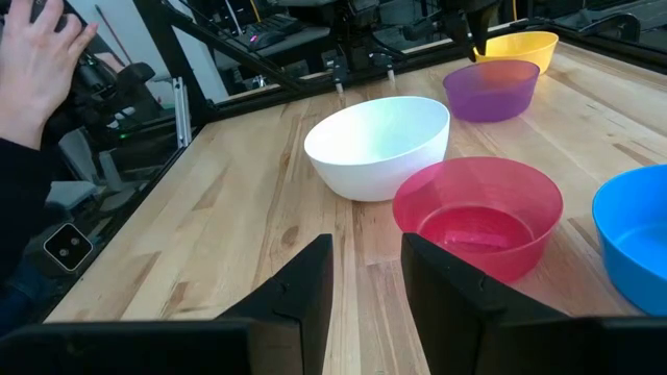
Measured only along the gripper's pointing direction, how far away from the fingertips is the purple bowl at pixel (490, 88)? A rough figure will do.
approximately 14 inches
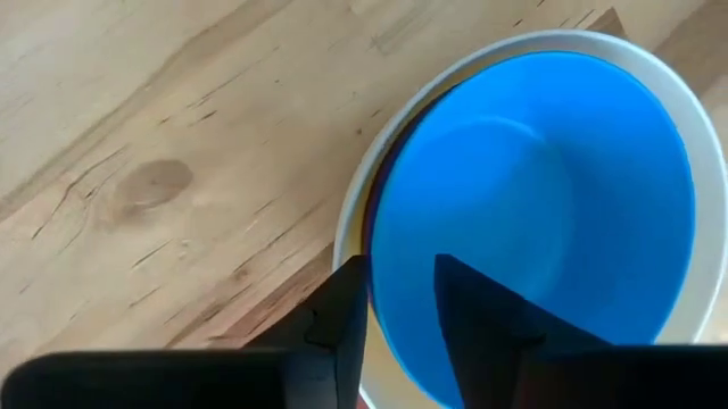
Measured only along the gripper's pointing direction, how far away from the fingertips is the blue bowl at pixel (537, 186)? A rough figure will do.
approximately 2 inches
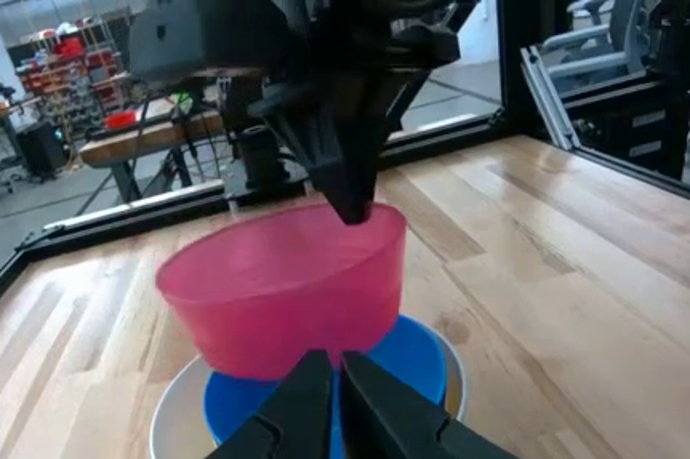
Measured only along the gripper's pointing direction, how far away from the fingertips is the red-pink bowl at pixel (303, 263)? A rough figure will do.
approximately 7 inches
